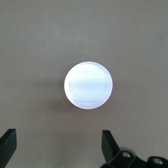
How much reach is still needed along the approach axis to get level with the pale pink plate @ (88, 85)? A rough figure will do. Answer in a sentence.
Only counting the approach direction, the pale pink plate @ (88, 85) is forward of the fingertip plane by 41 centimetres.
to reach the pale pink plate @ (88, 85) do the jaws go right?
yes
